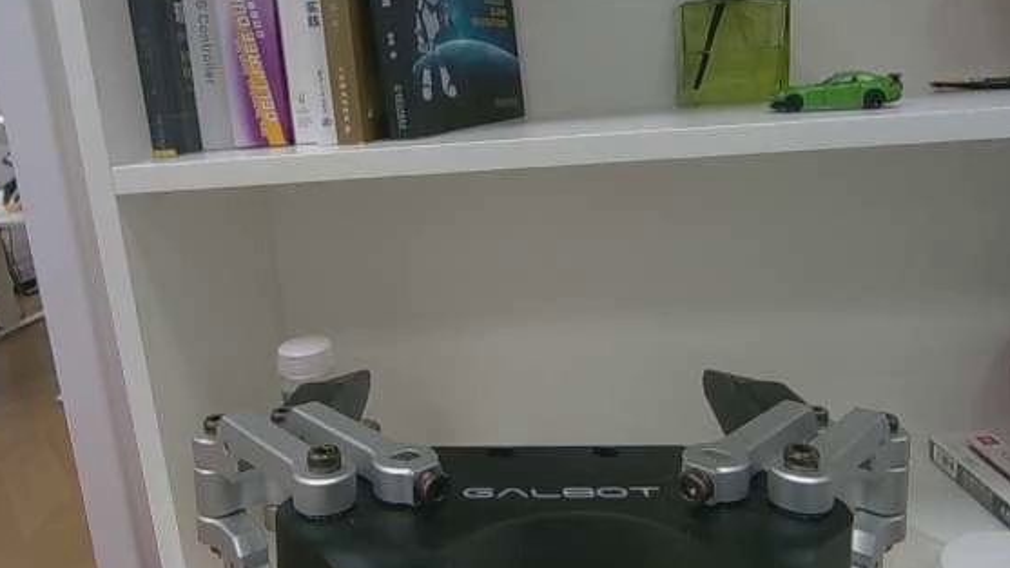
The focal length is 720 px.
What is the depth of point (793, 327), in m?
0.692
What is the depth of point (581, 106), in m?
0.661
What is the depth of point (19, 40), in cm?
68.8
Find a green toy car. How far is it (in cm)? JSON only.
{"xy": [840, 93], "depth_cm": 46.3}
